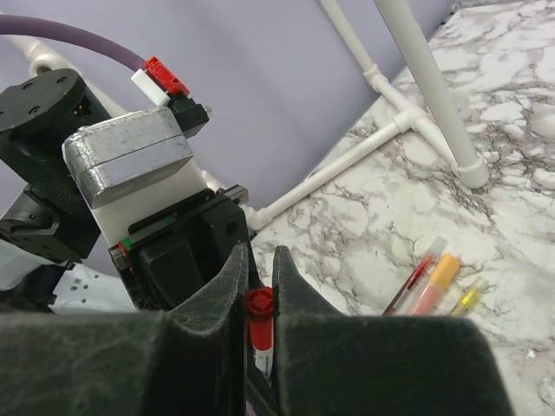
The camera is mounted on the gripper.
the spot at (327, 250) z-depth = 57.1 centimetres
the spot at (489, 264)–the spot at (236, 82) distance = 50.3 centimetres
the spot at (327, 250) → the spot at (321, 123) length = 30.9 centimetres
